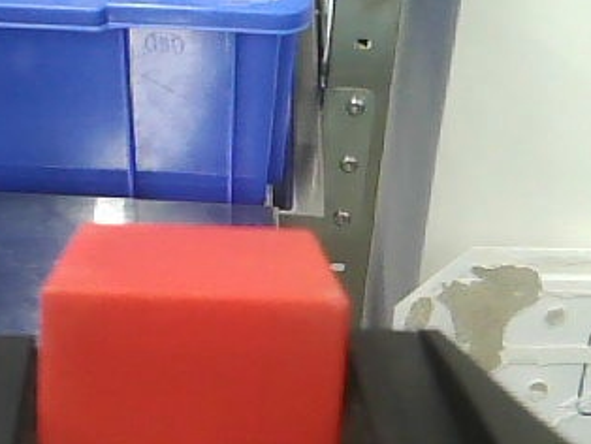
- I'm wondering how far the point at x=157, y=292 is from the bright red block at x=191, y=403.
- 13 millimeters.
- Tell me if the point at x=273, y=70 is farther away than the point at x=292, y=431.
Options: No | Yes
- Yes
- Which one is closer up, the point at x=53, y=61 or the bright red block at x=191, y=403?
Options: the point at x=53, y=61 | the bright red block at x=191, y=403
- the bright red block at x=191, y=403
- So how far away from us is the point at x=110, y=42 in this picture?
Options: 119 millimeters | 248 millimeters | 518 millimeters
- 518 millimeters
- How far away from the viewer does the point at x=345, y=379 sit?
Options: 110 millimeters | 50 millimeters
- 110 millimeters
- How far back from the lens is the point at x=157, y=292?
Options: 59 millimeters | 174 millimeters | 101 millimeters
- 101 millimeters
